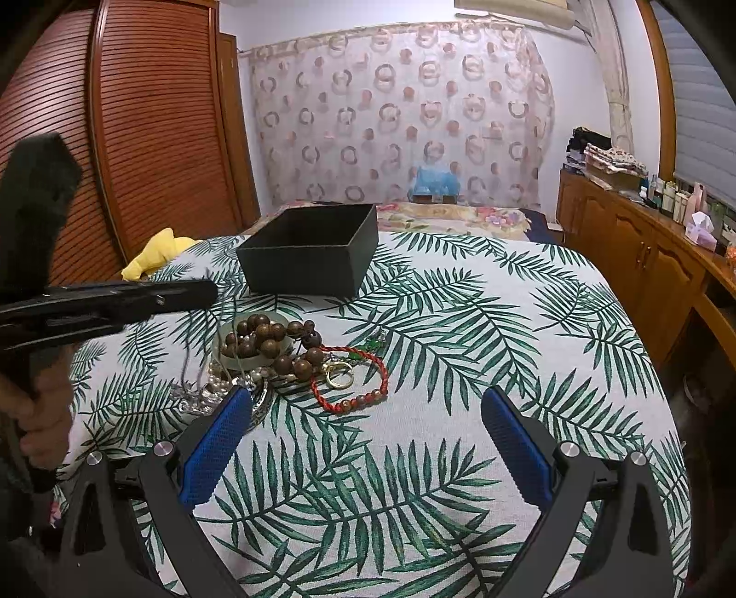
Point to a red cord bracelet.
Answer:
(350, 384)

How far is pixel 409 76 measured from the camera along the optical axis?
4.811 ft

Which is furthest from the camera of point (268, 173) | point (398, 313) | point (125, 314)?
point (268, 173)

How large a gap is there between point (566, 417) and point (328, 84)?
2301 millimetres

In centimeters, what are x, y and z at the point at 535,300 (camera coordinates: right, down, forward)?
(16.8, -1.0, 24.8)

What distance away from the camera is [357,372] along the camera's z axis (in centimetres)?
20.5

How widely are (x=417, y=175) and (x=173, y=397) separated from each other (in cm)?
209.6

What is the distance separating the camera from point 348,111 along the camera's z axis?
5.583 ft

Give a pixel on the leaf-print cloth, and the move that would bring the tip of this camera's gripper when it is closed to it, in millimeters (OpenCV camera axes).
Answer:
[460, 345], offset (73, -9, 85)

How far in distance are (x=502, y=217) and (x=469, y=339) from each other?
4.121 ft

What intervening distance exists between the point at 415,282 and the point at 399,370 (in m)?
0.118

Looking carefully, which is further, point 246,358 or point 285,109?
point 285,109

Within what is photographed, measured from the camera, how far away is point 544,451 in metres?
0.063

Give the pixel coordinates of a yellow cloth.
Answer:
(157, 258)

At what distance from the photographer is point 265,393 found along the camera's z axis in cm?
18.7

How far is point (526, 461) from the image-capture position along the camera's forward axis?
0.221 feet

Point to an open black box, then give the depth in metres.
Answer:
[304, 272], 0.271 metres

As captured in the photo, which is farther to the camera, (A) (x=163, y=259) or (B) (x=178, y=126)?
(B) (x=178, y=126)

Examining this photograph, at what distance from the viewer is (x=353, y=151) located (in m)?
1.886

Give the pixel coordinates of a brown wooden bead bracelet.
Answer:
(267, 334)

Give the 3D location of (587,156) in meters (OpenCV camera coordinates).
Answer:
(1.334, -0.929, 1.124)

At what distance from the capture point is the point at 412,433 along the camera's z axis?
6.32 inches
